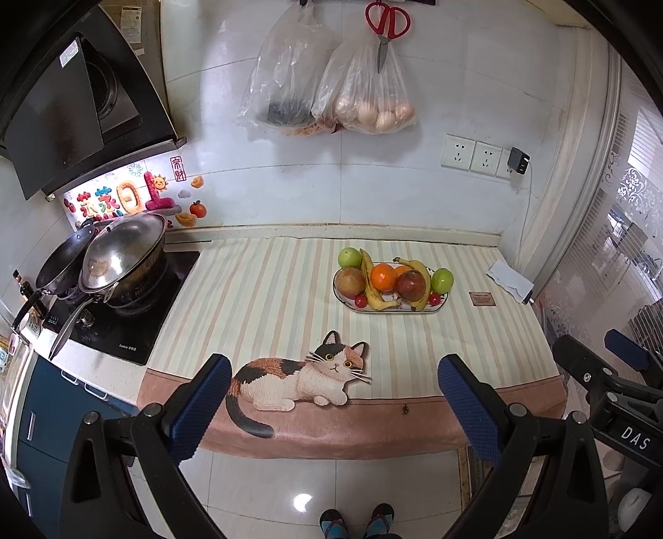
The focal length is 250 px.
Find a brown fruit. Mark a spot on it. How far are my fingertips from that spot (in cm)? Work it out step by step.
Where the fingertips would meet: pixel (332, 347), depth ≈ 13.1 cm
Brown fruit: pixel (351, 283), depth ≈ 54.9 cm
Ahead = object depth − fingertip depth = 54.9 − 13.1 = 41.8 cm
Right of the fingertips ≈ 3.9 cm
Down from the fingertips ≈ -3.1 cm
Straight-line distance = √(ahead² + right² + down²) = √(41.8² + 3.9² + (-3.1)²) = 42.1 cm
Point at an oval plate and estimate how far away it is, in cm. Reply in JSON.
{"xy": [404, 309], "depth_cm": 55.9}
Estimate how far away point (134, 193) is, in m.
0.636
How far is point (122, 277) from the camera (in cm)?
43.2
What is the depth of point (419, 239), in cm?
75.9
